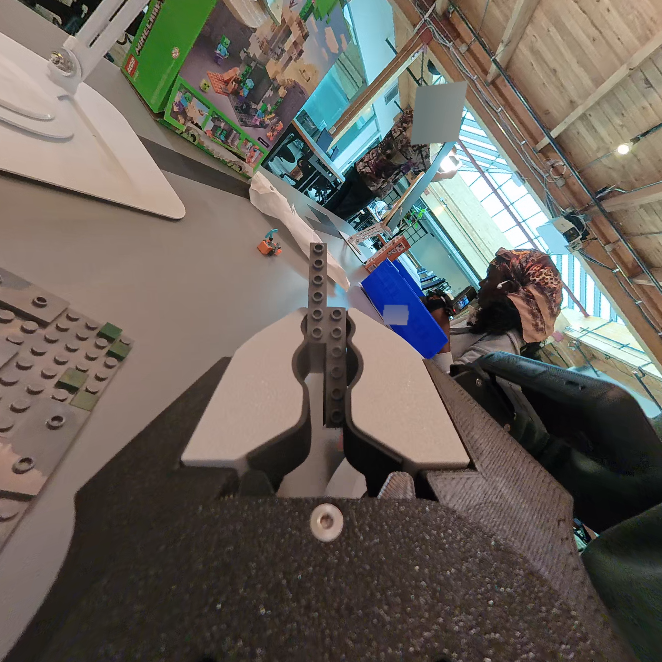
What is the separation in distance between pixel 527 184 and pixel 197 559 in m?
5.771

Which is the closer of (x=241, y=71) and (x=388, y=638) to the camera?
(x=388, y=638)

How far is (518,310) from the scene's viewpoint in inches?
35.50

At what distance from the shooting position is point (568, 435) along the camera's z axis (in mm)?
157

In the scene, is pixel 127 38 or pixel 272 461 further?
pixel 127 38

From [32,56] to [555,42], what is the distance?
16.475ft

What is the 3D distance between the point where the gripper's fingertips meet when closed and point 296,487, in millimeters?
123

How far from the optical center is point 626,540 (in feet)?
0.862

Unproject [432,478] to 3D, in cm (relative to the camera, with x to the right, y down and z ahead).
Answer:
(2.2, 3.2, 6.0)

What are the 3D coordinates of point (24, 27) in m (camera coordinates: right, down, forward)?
(-0.277, -0.274, 0.251)

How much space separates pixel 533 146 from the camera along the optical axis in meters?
4.123

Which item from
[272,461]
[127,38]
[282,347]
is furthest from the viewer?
[127,38]

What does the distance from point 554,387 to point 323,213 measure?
1.135 meters

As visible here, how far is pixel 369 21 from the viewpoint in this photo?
4.739 m

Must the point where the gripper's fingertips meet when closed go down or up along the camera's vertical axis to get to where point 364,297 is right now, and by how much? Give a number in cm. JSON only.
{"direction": "up", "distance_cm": 8.2}

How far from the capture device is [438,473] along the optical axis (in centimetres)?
6.2

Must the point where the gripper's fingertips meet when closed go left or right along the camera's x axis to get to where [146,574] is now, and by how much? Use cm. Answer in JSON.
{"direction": "left", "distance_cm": 2.7}

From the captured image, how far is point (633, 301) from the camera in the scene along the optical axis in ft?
14.183

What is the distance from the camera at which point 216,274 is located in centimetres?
25.9

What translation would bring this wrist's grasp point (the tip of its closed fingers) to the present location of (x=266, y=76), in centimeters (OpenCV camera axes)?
(-9.1, -35.3, 25.1)

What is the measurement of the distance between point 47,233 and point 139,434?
16.2cm

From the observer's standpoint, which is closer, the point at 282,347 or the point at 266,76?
the point at 282,347

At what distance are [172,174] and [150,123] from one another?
0.099 m

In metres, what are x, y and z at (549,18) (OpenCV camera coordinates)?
(2.369, -3.391, 3.017)

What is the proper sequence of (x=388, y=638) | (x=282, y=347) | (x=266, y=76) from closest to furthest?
1. (x=388, y=638)
2. (x=282, y=347)
3. (x=266, y=76)

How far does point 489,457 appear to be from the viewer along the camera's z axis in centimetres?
6.5

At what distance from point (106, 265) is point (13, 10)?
307 mm
